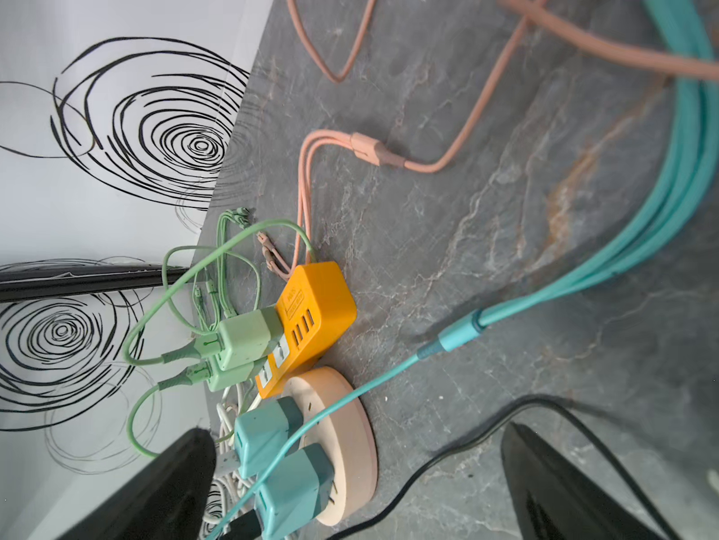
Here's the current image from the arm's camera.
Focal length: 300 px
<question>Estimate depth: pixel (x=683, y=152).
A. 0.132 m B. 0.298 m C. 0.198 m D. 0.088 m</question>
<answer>D</answer>
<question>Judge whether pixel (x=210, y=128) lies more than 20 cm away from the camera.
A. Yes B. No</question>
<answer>A</answer>
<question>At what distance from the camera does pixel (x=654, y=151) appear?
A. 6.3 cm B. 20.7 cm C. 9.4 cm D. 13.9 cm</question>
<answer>C</answer>
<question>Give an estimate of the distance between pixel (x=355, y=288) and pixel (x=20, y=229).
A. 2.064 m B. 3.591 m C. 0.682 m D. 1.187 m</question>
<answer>C</answer>
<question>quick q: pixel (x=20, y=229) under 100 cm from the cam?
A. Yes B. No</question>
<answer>A</answer>
